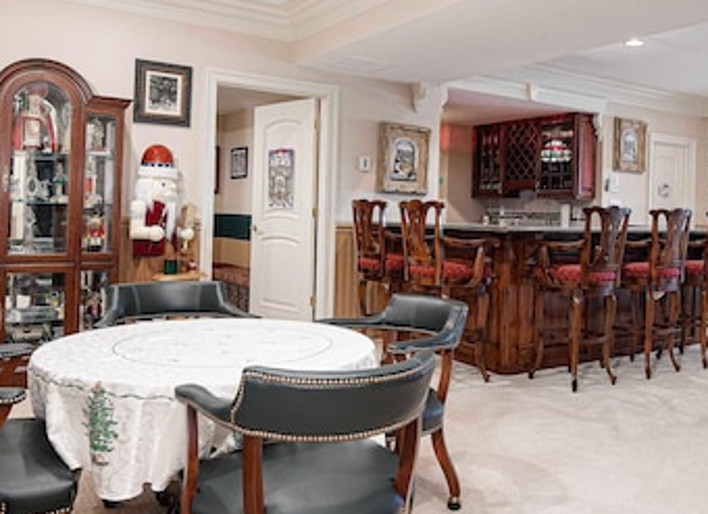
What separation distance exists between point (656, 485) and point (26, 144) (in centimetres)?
378

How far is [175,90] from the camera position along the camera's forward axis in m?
4.88

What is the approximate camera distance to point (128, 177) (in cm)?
477

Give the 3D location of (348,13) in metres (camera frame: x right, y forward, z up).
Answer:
(-0.02, 4.56, 1.64)

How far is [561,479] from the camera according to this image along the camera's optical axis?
2838 mm

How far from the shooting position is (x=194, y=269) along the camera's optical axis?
4923mm

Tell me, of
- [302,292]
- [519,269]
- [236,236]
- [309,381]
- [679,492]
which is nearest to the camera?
[309,381]

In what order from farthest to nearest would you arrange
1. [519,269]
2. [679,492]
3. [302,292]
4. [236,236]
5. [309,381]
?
[236,236], [302,292], [519,269], [679,492], [309,381]

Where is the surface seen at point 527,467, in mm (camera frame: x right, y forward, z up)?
(767, 2978, -914)

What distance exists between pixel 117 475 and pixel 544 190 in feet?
21.1

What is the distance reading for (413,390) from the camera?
163cm

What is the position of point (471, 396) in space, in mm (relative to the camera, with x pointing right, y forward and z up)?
(721, 4122, -835)

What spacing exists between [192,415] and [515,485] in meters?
1.54

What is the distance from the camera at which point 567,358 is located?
4873 millimetres

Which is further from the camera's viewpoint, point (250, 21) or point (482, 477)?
point (250, 21)

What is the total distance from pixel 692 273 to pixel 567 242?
3.96 feet

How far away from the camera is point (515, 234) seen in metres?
4.54

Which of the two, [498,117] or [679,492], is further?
[498,117]

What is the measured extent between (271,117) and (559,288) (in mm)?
2944

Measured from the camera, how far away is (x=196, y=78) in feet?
16.3

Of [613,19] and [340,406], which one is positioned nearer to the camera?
[340,406]

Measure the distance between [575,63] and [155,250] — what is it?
4.28m

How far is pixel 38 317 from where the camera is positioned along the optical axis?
4.34 meters
